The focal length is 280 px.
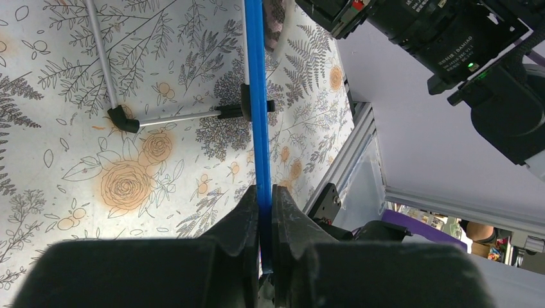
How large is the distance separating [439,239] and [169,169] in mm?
672

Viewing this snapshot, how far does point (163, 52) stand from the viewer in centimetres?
23.6

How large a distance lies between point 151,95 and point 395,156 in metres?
0.594

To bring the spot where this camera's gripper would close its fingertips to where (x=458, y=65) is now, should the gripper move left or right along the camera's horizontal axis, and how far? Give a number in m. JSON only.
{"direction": "right", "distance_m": 0.160}

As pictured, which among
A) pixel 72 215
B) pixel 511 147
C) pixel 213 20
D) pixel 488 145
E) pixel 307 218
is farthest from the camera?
pixel 488 145

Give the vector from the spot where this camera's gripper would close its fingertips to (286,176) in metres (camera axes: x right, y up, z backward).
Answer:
(0.020, -0.010, -0.250)

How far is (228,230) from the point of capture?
0.083m

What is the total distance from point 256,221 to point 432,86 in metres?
0.250

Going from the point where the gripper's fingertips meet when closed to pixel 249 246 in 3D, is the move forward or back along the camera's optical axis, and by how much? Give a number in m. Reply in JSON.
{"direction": "back", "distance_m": 0.080}

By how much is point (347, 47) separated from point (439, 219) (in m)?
0.545

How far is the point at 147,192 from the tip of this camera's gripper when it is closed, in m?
0.145

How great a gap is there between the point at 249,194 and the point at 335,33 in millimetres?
197

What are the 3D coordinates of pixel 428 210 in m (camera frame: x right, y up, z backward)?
(0.396, -0.138, -0.700)

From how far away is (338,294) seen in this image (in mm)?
29

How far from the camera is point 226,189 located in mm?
315

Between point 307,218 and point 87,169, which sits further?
point 87,169

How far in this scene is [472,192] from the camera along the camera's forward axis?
0.623 meters

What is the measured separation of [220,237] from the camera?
3.03 inches

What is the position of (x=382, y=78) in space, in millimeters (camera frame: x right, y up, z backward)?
(213, 155, -542)

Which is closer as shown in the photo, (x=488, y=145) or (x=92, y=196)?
(x=92, y=196)

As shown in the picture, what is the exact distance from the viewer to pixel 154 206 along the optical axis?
250 mm

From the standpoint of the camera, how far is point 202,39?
26.2 centimetres

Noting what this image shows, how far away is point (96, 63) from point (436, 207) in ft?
2.437

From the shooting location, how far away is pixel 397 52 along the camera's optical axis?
1.600 ft

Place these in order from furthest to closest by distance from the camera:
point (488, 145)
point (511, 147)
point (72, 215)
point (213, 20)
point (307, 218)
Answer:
point (488, 145) → point (213, 20) → point (511, 147) → point (72, 215) → point (307, 218)

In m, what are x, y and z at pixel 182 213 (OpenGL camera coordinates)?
(-0.091, -0.056, -0.274)

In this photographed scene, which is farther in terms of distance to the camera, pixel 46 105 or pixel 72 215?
pixel 72 215
